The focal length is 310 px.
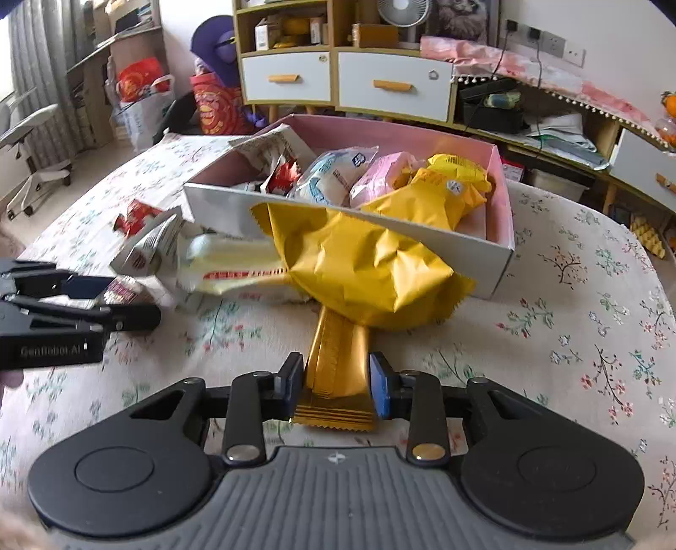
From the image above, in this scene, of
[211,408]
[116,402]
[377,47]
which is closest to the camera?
[211,408]

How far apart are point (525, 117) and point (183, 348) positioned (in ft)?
3.44

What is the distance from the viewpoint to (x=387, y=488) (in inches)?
1.84

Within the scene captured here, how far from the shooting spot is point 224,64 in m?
0.98

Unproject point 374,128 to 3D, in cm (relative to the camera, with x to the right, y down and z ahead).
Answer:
(4.6, -18.2, 32.6)

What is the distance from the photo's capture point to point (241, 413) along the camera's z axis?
2.83 inches

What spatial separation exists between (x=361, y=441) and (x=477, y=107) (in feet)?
3.10

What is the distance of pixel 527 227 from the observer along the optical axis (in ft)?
0.84

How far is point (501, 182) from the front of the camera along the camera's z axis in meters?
0.23

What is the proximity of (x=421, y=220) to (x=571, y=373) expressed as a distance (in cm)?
14.2

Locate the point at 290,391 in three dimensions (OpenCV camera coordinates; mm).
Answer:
(-14, 32, 95)

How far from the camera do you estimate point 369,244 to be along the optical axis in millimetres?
152

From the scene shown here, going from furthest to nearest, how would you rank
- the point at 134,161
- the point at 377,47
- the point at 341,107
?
the point at 341,107
the point at 377,47
the point at 134,161

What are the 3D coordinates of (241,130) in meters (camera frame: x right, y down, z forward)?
(-0.416, -0.701, 1.238)

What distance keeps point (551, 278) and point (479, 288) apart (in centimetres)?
8.2

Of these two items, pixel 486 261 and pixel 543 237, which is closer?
pixel 486 261

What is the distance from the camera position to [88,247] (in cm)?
26.5

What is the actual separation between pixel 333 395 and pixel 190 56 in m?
1.84

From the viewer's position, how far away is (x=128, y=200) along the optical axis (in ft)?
1.07

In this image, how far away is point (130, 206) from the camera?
0.809ft

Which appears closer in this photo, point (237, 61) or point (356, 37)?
point (356, 37)

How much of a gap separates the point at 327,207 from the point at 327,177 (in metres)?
0.09

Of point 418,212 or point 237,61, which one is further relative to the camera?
point 237,61
